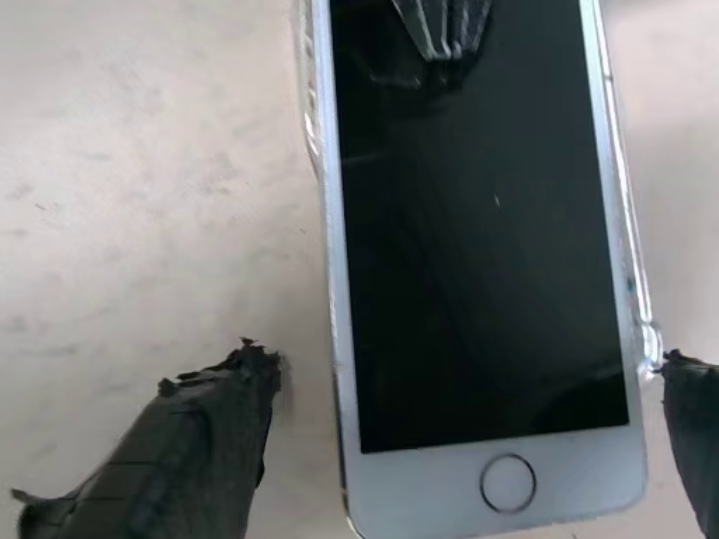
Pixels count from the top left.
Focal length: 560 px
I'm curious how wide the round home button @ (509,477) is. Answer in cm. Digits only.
1.0
